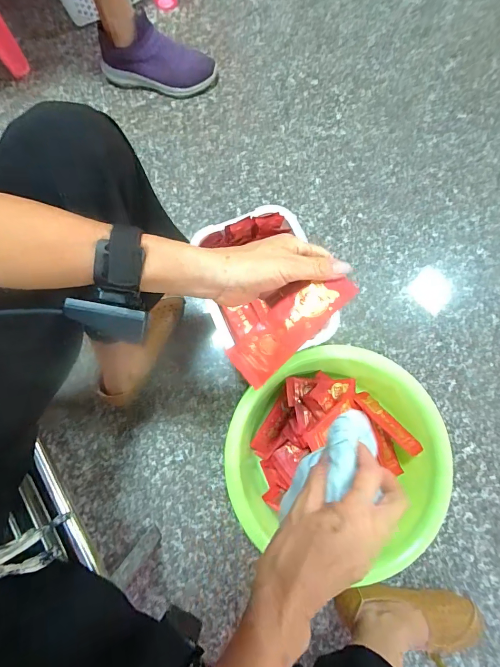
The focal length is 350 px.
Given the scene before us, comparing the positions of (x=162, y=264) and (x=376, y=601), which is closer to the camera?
(x=162, y=264)

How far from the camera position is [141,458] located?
61.7 cm

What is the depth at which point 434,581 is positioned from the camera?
56.7cm

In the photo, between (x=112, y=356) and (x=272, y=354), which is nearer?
(x=272, y=354)

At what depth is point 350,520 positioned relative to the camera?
0.833 feet

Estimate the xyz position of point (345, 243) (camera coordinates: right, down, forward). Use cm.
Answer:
(19.2, -18.1, 69.4)

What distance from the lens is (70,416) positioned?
0.639 meters

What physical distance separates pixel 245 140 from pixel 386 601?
0.862 metres

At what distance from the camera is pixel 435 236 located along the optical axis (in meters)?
0.689

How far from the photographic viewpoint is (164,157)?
731 millimetres

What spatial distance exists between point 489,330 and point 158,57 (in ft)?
2.754

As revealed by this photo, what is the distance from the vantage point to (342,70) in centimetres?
76.0

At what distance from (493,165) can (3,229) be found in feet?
2.821

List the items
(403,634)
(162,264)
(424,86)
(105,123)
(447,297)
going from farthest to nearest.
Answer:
(424,86) → (447,297) → (403,634) → (105,123) → (162,264)

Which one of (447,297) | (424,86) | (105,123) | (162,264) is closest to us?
(162,264)

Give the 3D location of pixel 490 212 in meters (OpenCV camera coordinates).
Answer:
(0.486, -0.244, 0.692)

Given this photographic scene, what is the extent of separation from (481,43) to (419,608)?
110.1cm

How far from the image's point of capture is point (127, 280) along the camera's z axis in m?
0.266

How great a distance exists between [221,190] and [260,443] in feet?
1.649

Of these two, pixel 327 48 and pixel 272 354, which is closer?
pixel 272 354

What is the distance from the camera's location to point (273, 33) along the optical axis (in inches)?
30.70

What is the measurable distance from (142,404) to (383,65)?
0.875 meters

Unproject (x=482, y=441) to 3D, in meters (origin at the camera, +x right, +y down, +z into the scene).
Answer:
(0.414, 0.191, 0.606)
